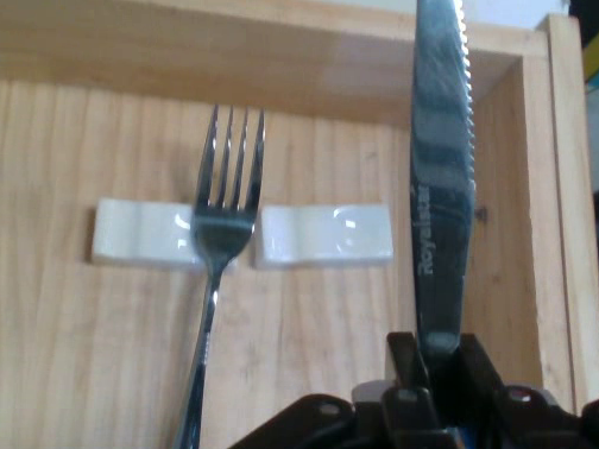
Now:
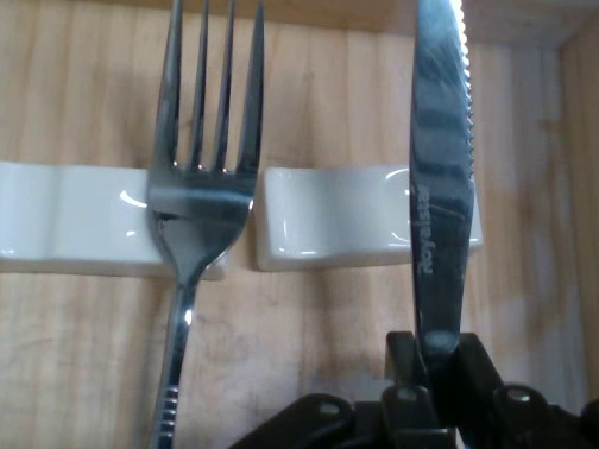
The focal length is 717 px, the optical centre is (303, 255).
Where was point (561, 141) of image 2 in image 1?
hidden
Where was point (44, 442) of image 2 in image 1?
[127, 367]
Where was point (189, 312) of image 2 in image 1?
[216, 293]
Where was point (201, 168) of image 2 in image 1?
[224, 205]
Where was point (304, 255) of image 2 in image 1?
[284, 260]
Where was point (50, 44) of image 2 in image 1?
[129, 124]
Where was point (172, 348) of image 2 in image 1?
[206, 313]
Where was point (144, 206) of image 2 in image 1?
[189, 228]
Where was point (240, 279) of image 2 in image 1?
[245, 275]
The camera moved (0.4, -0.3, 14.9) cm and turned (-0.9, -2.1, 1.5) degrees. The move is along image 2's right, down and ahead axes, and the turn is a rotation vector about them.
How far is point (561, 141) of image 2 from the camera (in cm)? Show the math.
Same point in image 1: hidden, so can't triangulate
Estimated depth ≈ 27.3 cm
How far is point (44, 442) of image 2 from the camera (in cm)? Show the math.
Same point in image 1: (127, 367)
Lens distortion: small
Without the rotation = (127, 367) rotated by (0.9, 2.1, -1.5) degrees = (158, 359)
Disparity in x = 158 - 44 = 114 px
Pixels from centre = 158 - 303 = -145 px
Depth = (focal length × move right - pixels from centre × move ahead) / disparity = (717 × 0.4 - (-145) × 14.9) / 114 = (286.8 - (-2160.5)) / 114 = 2447.3 / 114 = 21.5 cm
